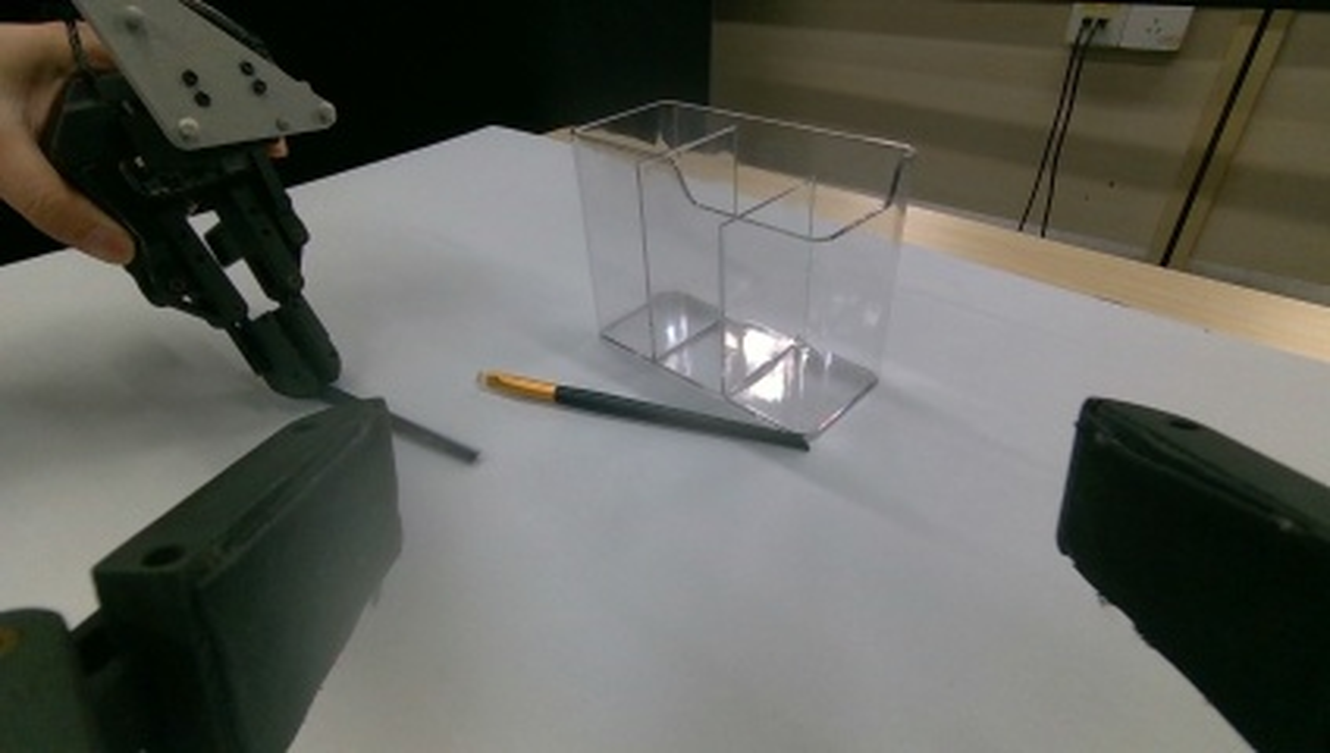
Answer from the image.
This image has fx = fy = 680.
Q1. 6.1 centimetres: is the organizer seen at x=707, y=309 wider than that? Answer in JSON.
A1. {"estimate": true}

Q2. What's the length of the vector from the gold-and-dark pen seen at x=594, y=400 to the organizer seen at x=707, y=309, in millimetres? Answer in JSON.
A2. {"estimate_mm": 62}

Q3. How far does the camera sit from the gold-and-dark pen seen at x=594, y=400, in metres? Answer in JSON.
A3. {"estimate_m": 0.289}

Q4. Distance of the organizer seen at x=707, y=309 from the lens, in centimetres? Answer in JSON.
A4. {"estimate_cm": 27.0}

